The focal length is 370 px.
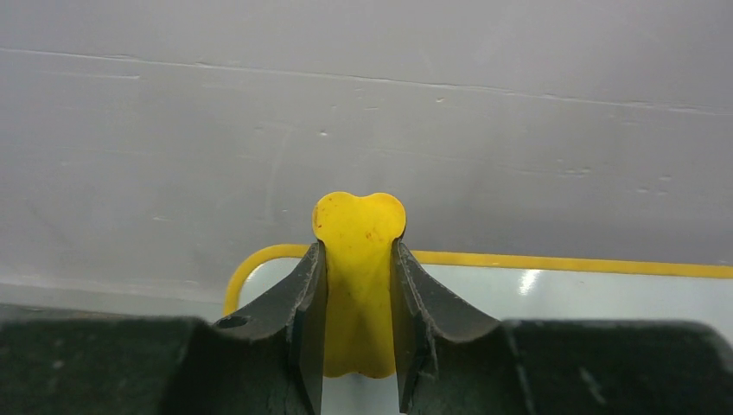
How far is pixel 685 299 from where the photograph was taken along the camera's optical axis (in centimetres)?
16.2

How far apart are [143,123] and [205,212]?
0.267 feet

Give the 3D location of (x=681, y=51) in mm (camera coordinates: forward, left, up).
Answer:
(197, -168, 84)

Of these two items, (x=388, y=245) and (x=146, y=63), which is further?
(x=146, y=63)

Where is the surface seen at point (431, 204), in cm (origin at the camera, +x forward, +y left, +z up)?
(27.7, -5.0, 0.3)

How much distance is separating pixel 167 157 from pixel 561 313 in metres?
0.26

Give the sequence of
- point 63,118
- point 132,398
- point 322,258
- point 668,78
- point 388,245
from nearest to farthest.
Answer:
1. point 132,398
2. point 322,258
3. point 388,245
4. point 668,78
5. point 63,118

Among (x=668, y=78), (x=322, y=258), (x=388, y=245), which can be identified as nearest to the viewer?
(x=322, y=258)

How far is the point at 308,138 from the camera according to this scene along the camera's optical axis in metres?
0.25

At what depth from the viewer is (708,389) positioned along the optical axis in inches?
1.24

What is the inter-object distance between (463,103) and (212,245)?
0.24 metres

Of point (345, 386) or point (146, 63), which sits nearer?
point (345, 386)

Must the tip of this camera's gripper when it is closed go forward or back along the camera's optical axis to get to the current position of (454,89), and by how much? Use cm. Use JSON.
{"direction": "forward", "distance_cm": 7.0}

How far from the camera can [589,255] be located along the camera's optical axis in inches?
11.76

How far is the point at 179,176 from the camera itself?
0.28m

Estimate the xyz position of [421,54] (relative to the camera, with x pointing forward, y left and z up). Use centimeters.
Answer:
(20.7, -3.1, 8.6)

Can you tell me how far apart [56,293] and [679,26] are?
1.744 ft

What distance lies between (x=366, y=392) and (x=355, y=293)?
48 millimetres

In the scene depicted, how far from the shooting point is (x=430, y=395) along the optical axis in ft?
0.21

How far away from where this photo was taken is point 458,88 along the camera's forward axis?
0.22 metres

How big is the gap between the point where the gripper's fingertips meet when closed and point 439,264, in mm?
36

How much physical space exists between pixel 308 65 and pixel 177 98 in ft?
0.29

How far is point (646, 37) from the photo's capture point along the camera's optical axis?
0.635ft

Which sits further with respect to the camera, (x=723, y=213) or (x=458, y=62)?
(x=723, y=213)

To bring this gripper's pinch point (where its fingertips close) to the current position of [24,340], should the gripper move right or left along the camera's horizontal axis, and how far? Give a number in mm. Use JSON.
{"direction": "left", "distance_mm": 29}

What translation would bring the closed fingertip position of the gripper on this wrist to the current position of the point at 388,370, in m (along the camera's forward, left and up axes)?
(0.003, -0.011, -0.050)

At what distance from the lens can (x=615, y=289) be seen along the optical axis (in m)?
0.16
